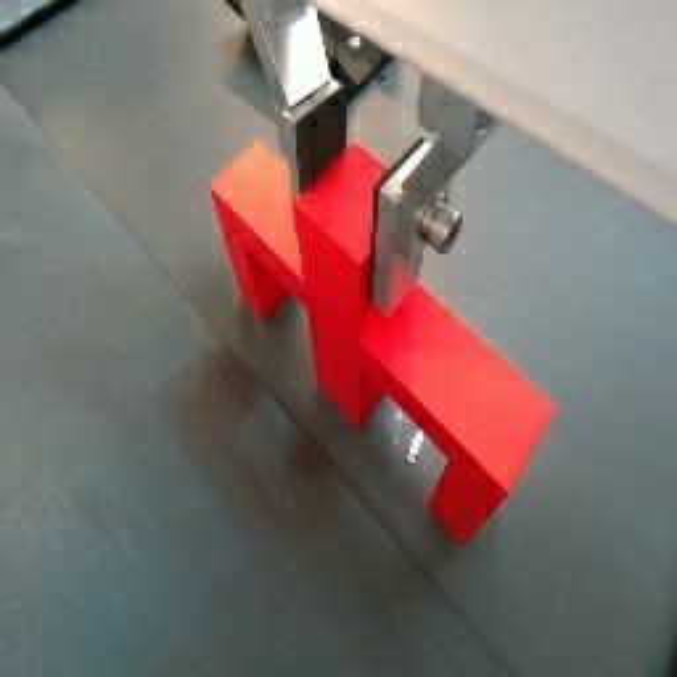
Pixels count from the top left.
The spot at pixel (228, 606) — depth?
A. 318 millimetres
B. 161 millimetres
B. 161 millimetres
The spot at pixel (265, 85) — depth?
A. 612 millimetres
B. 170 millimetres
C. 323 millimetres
C. 323 millimetres
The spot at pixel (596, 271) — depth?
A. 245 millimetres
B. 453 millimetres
A. 245 millimetres
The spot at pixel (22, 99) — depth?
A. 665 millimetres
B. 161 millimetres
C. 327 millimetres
C. 327 millimetres
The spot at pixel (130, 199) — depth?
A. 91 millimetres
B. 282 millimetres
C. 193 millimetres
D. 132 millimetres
B. 282 millimetres
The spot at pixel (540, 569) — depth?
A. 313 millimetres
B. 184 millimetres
B. 184 millimetres
